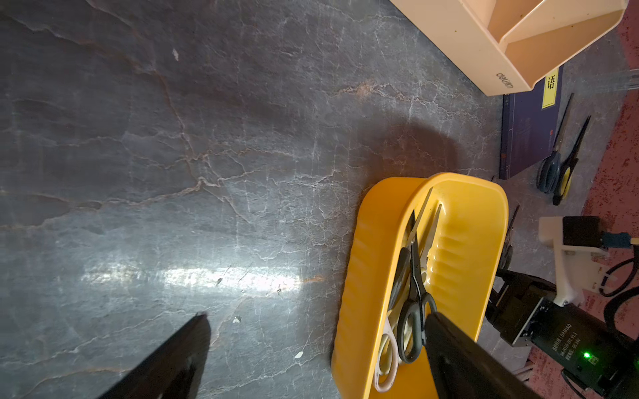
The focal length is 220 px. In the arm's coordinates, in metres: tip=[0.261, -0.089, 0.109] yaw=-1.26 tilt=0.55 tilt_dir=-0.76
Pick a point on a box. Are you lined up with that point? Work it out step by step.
Box: pixel (360, 276)
Where the gripper would land: (259, 240)
Error right in the image ≈ 0.079 m
Error up in the image ≈ -0.037 m
Image right, in the arm's axes = (cos(yaw), sin(yaw)) = (cos(-1.26), sin(-1.26)) = (0.306, -0.952)
Image up, in the arm's axes = (-sin(yaw), cos(yaw)) = (0.952, 0.306)
Move = error right × image right + error up × image up = 0.079 × (0.306, -0.952) + (-0.037) × (0.952, 0.306) = (-0.011, -0.087) m
Goal = tip + move = (0.261, -0.089) + (-0.011, -0.087) = (0.250, -0.176) m
Length of the move = √((-0.011)² + (-0.087)²) = 0.088 m
Lined up (within 0.02 m)? 0.088 ≥ 0.02, so no
